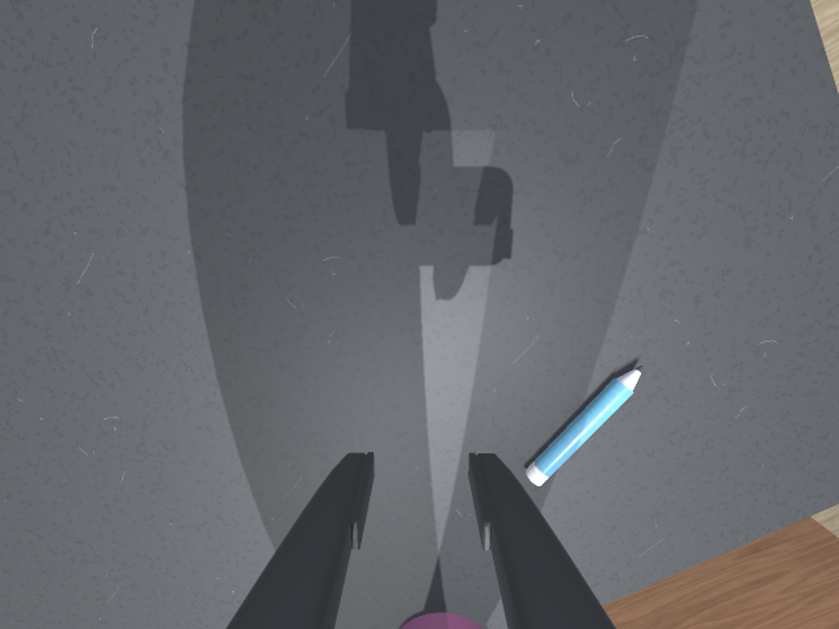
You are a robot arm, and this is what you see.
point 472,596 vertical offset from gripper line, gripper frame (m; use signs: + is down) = 0.235
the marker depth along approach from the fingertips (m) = 0.108
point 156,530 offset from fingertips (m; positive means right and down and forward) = (-0.225, 0.163, 0.129)
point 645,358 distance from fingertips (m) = 0.197
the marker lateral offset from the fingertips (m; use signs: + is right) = 0.115
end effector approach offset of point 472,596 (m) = 0.131
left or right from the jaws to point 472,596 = right
